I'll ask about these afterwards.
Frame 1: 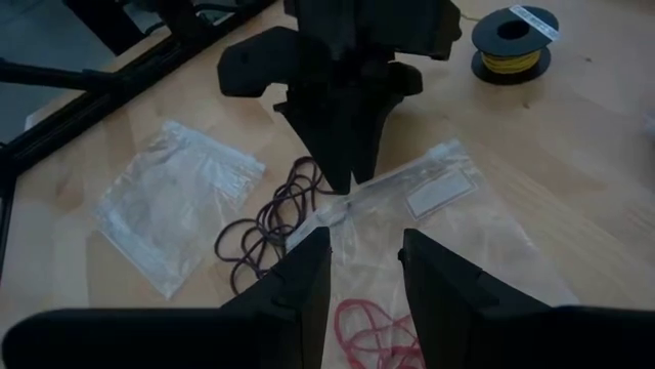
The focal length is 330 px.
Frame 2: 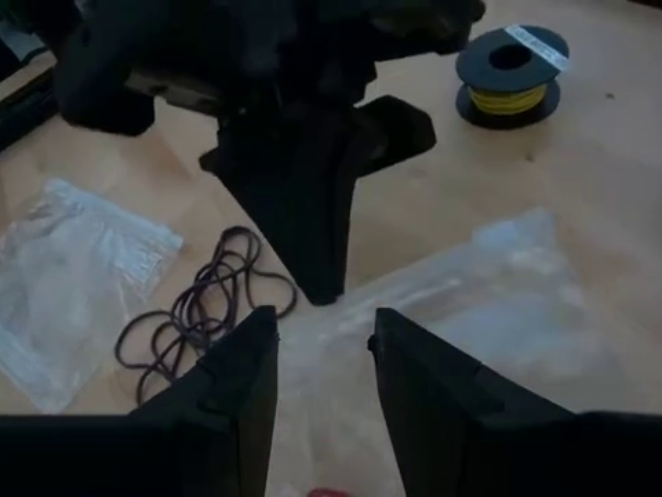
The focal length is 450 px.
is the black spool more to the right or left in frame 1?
right
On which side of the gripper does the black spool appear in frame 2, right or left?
right
